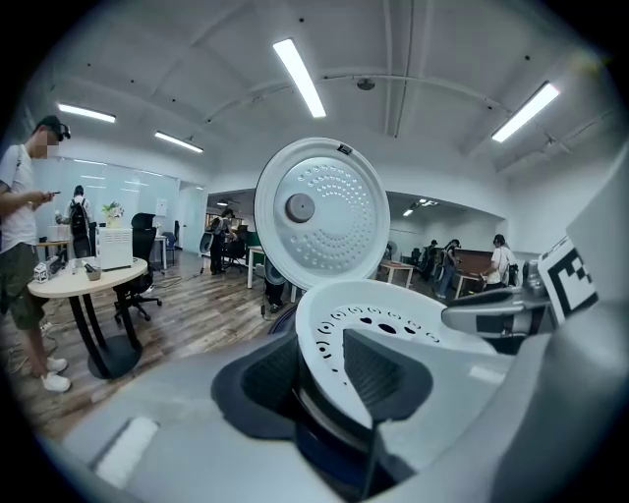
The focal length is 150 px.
[request] Give me the range from the camera to the point at (407, 171). Give it in cm. Round it.
[reply] 238cm
[request] Give me the range from the camera to the point at (184, 214). Give it in cm. Round it.
[reply] 376cm
[request] Give me the range from the camera to the point at (253, 257). Give it in cm. Round it.
[reply] 238cm
[request] Give me the range from the camera to the point at (408, 143). Give it in cm. Round it.
[reply] 227cm
[request] Give me the range from the camera to the point at (252, 287). Give it in cm. Round it.
[reply] 251cm
[request] Give me the range from the camera to the point at (257, 272). Give it in cm. Round it.
[reply] 297cm
[request] camera to the point at (206, 147) distance pls
Give it in cm. Round it.
[reply] 325cm
